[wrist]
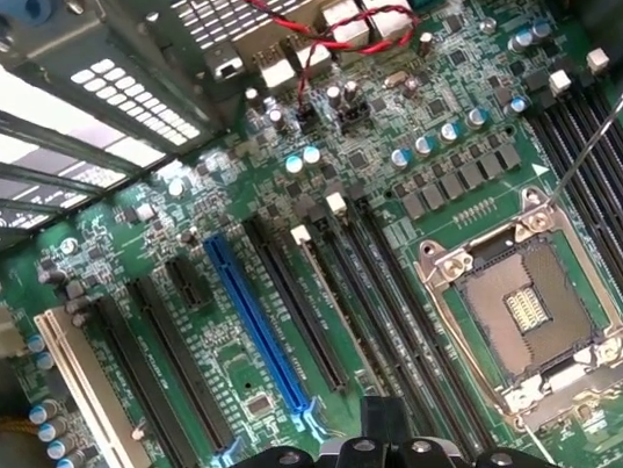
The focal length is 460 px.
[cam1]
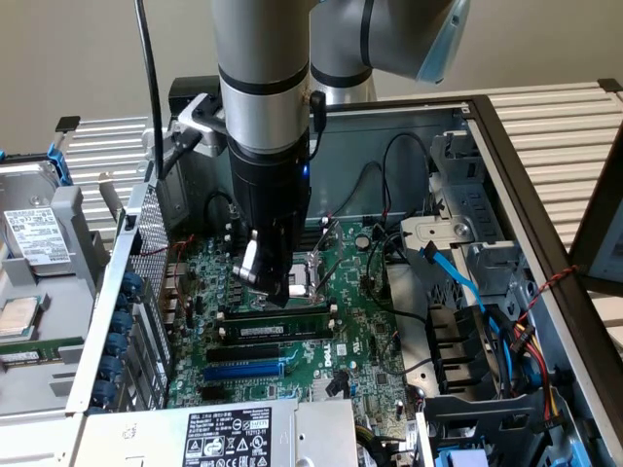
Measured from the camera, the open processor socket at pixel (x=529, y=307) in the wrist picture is 21.9 cm away.
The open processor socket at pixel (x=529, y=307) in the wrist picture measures 7.7 cm across.
